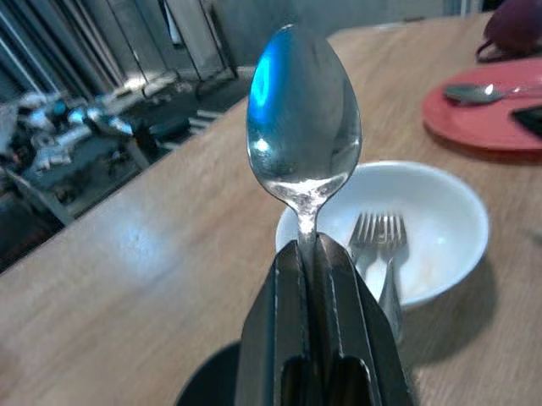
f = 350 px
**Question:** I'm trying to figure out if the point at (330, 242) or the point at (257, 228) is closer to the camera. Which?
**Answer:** the point at (330, 242)

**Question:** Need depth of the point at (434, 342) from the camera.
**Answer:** roughly 21.0 cm

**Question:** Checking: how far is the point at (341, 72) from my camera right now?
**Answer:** roughly 12.9 cm

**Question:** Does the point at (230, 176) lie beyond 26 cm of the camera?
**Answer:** yes

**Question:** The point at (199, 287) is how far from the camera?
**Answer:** roughly 31.4 cm

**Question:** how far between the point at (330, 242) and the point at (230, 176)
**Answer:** roughly 37.3 cm

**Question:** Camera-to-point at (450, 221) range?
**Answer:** roughly 25.7 cm

